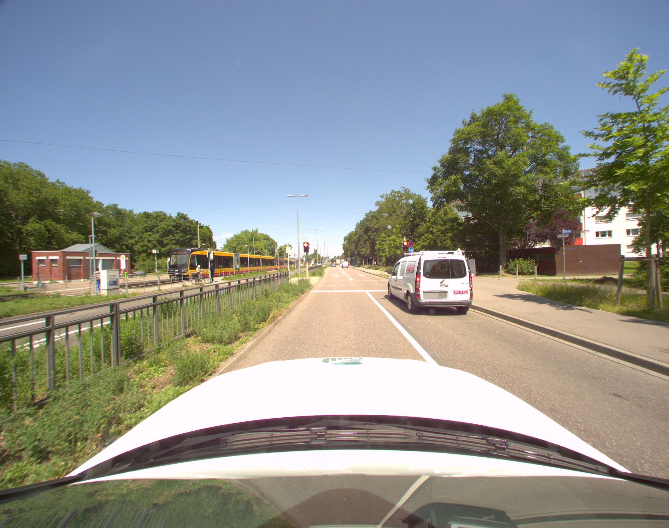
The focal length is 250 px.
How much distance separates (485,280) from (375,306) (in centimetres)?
1049

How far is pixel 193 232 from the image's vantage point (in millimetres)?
72768

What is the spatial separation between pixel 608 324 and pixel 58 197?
3175 inches

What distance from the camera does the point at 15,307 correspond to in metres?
8.84

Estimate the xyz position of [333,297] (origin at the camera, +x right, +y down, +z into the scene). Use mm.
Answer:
(-257, 1509, 10994)

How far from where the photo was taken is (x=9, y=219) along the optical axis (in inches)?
1906

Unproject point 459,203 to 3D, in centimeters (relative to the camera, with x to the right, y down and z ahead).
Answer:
(992, -478, 2059)

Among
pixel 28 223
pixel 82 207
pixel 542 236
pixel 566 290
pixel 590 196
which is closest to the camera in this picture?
pixel 590 196

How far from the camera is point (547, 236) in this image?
97.2 ft

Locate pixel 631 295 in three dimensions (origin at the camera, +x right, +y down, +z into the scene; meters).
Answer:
(8.16, 0.91, 6.97)

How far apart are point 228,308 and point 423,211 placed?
4621 centimetres

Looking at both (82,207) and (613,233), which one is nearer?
(613,233)

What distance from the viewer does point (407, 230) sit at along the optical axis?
49353mm

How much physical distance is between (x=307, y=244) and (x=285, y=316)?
1192 centimetres

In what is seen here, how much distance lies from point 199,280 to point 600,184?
2434cm

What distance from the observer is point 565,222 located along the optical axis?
29.9 metres

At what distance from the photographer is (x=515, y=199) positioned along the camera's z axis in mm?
19694

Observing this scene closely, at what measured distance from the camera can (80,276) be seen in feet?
91.7

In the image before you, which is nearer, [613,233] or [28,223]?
[613,233]

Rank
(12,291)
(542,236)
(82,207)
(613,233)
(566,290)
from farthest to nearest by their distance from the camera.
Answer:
(82,207), (613,233), (542,236), (12,291), (566,290)

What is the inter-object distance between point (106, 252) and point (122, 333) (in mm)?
38301

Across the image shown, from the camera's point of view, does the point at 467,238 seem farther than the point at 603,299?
Yes

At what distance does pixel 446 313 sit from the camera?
23.8 feet
